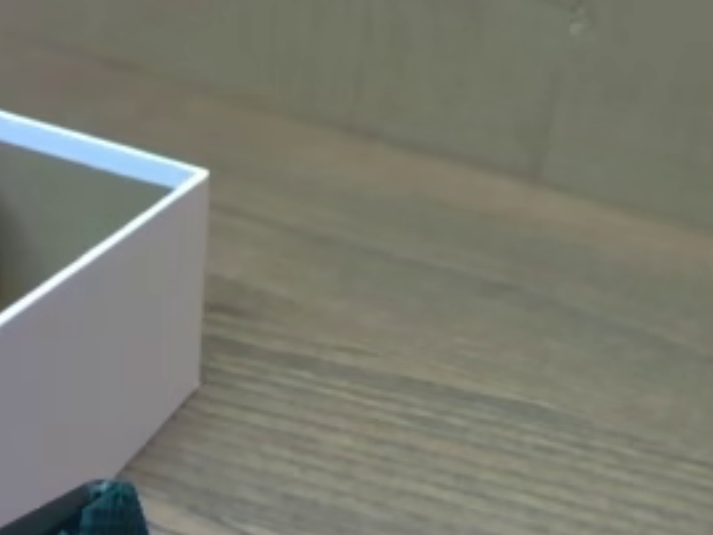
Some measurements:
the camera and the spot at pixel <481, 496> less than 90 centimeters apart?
Yep.
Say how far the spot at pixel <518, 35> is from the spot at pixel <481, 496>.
Estimated: 34.7 centimeters.
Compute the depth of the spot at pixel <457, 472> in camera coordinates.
Close to 36.7 centimeters.
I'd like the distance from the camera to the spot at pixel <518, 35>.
The camera is 58.3 centimeters from the spot at pixel <518, 35>.
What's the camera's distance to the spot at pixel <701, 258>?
Around 55.8 centimeters.
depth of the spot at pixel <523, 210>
I'd say 58.6 centimeters.
